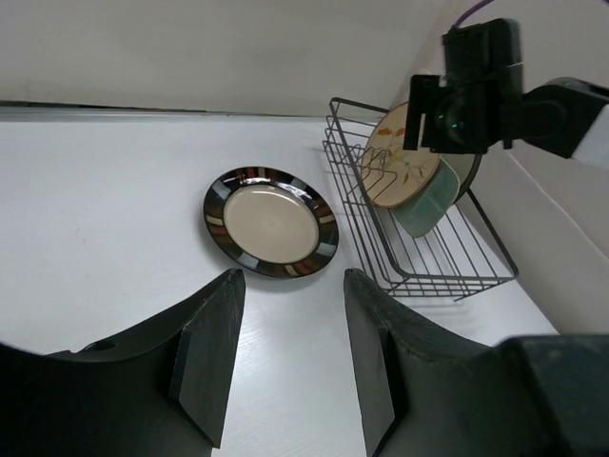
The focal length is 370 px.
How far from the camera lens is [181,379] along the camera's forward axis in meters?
0.078

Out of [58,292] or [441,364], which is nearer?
[441,364]

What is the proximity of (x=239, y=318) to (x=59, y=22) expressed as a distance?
58.7 cm

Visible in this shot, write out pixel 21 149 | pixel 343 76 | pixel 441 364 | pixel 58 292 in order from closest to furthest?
1. pixel 441 364
2. pixel 58 292
3. pixel 21 149
4. pixel 343 76

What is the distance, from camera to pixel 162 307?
0.454 meters

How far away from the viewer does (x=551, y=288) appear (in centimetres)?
75.9

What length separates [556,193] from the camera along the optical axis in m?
0.722

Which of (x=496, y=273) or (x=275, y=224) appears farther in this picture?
(x=496, y=273)

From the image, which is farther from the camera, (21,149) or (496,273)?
(496,273)

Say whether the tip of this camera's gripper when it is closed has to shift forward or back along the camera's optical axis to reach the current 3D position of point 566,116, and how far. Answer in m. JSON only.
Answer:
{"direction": "forward", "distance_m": 0.178}

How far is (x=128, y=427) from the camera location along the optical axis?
2.39 inches

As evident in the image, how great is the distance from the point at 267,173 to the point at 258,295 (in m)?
0.225

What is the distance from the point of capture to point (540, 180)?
0.743 m

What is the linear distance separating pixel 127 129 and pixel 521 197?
0.775 meters

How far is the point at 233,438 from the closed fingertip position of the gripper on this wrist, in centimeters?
32.9

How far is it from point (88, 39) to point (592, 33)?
815 millimetres

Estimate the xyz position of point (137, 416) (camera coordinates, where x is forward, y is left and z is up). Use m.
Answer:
(0.061, 0.028, -0.030)

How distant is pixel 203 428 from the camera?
0.093 m

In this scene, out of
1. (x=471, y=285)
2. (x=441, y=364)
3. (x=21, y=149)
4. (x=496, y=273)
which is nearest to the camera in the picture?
(x=441, y=364)

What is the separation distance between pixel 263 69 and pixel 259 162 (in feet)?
0.637

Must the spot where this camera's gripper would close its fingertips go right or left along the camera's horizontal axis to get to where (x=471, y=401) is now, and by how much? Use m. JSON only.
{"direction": "right", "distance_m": 0.025}

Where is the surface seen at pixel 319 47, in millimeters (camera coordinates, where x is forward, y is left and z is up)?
(743, -24, 375)

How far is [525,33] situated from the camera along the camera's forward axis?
71.3 centimetres

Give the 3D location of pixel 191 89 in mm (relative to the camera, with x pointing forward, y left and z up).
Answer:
(686, 214, 268)

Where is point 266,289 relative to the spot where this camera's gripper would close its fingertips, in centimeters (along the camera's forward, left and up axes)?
(37.5, 5.1, -6.2)

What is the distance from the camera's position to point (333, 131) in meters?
0.836

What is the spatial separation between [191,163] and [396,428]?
1.995 ft
